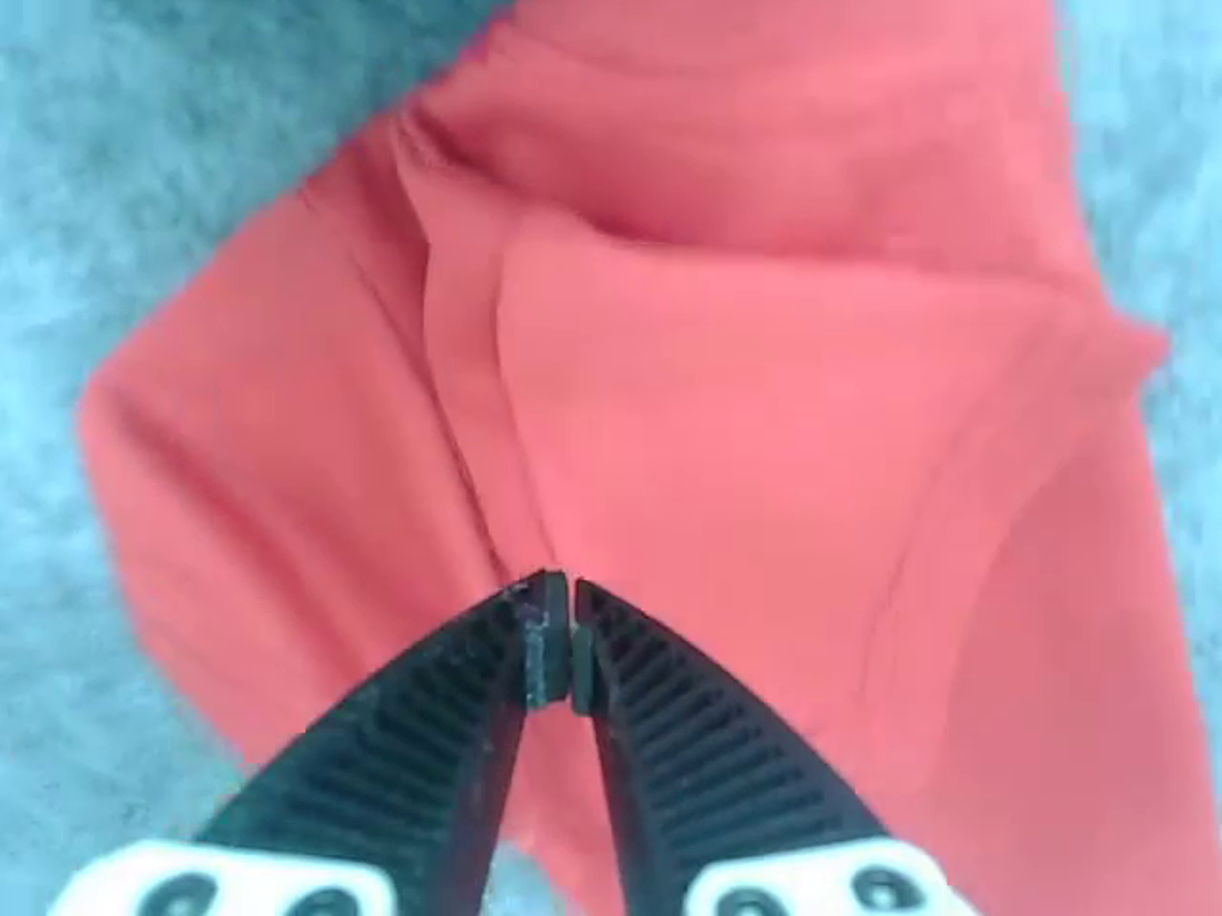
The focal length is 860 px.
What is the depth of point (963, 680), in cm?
19.3
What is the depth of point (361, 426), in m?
0.165
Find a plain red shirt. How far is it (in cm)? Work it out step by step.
Location: (764, 382)
Opposite edges: (88, 458), (1144, 458)
Apparent span = 1144 − 88 = 1056 px
Actual span ≈ 20.4 cm
Depth = focal length × actual span / apparent span = 860 × 20.4 / 1056 = 16.6 cm
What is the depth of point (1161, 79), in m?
0.151
